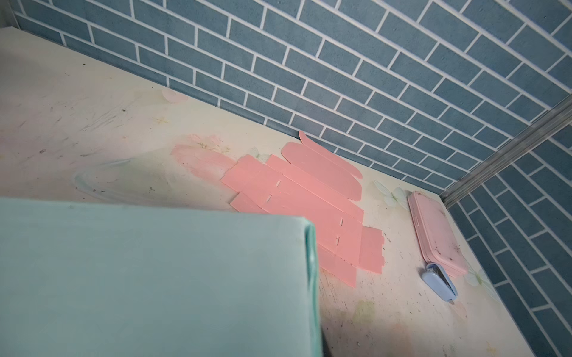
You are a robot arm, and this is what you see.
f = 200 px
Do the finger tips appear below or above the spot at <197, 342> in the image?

above

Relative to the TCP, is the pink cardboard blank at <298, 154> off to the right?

yes

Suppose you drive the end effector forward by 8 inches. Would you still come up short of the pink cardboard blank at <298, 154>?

yes

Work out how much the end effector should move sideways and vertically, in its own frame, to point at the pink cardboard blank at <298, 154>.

right by 1.0 inches and down by 2.7 inches

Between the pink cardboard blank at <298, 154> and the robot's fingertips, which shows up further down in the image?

the robot's fingertips

